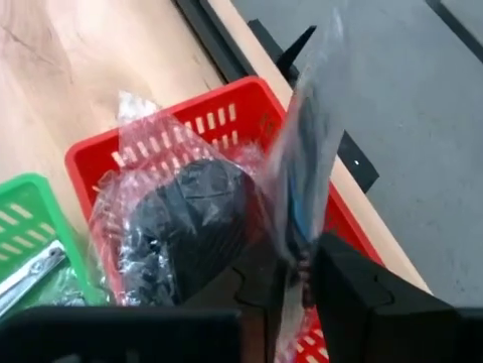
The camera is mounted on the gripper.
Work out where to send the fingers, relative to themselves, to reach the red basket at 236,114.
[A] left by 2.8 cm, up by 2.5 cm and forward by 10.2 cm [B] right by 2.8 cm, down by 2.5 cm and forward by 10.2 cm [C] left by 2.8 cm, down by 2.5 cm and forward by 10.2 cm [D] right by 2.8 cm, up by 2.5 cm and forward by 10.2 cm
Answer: A
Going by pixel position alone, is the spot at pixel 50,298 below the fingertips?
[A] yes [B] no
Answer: A
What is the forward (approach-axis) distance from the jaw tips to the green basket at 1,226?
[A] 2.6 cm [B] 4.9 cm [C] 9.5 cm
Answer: B
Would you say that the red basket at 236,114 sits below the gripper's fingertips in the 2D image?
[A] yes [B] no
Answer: B
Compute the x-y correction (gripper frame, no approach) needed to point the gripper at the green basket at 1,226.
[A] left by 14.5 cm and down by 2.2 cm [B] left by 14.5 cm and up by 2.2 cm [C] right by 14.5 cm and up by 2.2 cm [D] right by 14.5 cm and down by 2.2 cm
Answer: A
